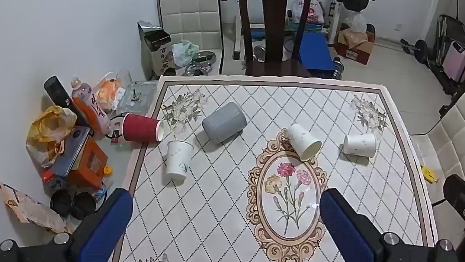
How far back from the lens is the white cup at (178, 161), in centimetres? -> The white cup at (178, 161) sits about 56.3 centimetres away.
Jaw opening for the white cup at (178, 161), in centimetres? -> I'd say 5.9 centimetres.
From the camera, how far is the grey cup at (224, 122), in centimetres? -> Depth: 61.3 centimetres.
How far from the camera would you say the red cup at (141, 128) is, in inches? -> The depth is 24.7 inches.
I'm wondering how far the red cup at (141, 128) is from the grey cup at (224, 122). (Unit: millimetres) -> I'd say 239 millimetres.
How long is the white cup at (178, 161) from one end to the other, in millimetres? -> 99 millimetres.
